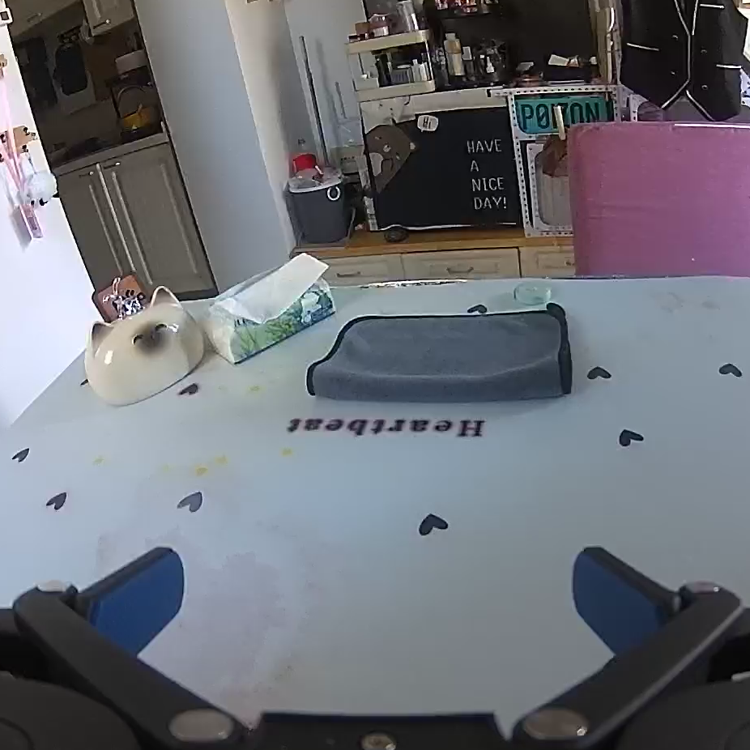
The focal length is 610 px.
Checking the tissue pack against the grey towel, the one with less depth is the grey towel.
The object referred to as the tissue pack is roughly 18 cm long.
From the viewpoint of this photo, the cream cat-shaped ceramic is 75 cm away.
